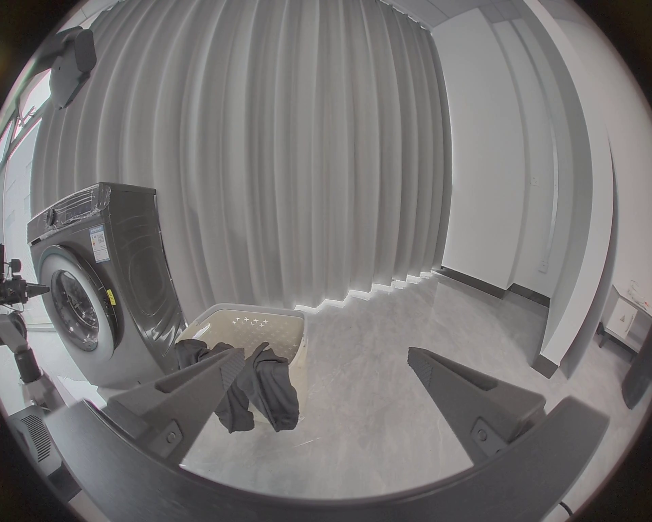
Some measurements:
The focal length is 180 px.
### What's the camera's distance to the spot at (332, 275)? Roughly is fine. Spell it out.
One hundred twenty-one centimetres

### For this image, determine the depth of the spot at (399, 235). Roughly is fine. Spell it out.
One hundred thirty-five centimetres

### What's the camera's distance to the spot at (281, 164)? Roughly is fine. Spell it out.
Eighty-four centimetres

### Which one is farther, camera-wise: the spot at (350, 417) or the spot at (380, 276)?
The spot at (380, 276)

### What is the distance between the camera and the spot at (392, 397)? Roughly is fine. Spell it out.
Fifty-seven centimetres

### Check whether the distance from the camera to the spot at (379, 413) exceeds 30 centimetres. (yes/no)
Yes

